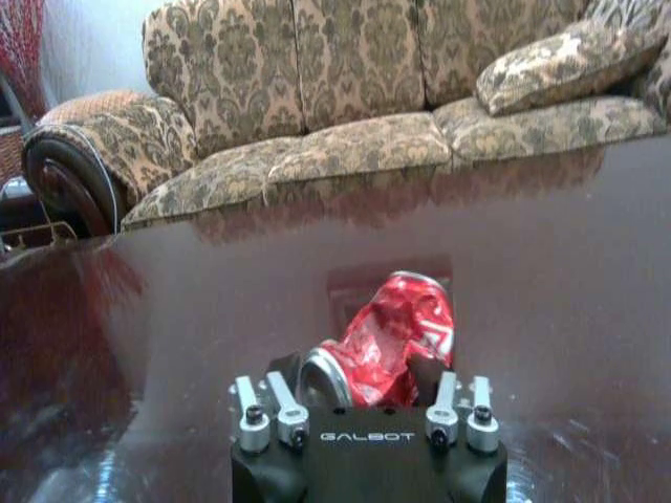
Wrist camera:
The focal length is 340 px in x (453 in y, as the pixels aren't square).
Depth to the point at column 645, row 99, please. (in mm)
893

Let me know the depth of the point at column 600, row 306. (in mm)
295

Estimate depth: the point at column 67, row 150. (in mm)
1153

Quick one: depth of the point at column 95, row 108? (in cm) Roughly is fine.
159

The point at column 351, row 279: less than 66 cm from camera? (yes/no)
yes

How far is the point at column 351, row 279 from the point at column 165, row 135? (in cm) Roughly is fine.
136

